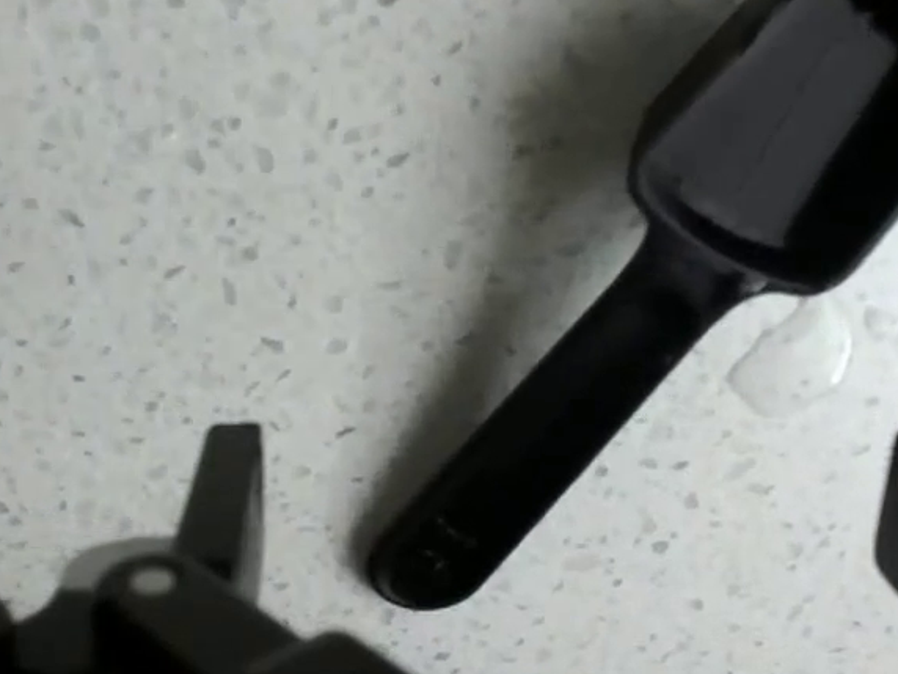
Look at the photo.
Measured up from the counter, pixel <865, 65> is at 26 mm.
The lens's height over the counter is 188 mm.
